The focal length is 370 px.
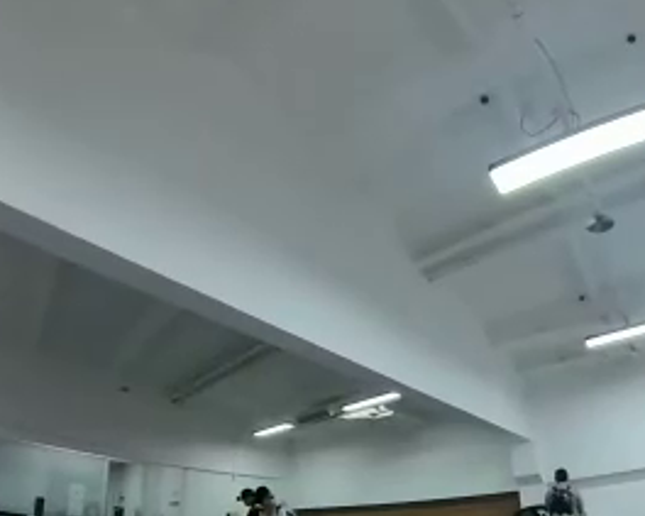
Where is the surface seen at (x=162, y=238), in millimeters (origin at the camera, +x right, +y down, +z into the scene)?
(-767, -118, 1879)

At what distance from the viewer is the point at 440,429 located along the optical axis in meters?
5.095

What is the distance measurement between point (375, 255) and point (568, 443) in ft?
12.549

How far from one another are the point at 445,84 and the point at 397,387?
222.8 cm

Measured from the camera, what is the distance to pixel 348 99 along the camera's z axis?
271.0cm

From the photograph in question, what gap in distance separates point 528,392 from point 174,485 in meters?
5.850

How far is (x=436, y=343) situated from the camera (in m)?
3.278

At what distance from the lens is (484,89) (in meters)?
2.432

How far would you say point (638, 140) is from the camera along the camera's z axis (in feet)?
5.029

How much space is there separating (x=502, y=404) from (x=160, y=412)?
5.530 metres

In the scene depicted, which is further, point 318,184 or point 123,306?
point 123,306

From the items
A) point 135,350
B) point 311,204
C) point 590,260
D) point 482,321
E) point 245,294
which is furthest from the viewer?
point 135,350

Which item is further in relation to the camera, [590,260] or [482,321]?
[482,321]

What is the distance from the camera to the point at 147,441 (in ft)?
18.495

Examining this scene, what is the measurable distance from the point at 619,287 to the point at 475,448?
312.8 centimetres

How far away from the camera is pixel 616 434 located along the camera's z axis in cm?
342.0

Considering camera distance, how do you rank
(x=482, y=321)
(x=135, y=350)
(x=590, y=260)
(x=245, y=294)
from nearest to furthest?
(x=245, y=294), (x=590, y=260), (x=482, y=321), (x=135, y=350)

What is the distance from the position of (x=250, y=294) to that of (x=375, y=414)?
4185 mm

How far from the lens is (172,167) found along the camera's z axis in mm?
2102

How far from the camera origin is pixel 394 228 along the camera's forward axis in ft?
11.441

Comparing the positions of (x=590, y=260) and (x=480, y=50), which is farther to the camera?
(x=590, y=260)

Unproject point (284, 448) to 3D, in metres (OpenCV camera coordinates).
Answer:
(-0.855, 3.419, 6.358)

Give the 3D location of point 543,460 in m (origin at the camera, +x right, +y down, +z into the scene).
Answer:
(2.990, 2.689, 3.901)
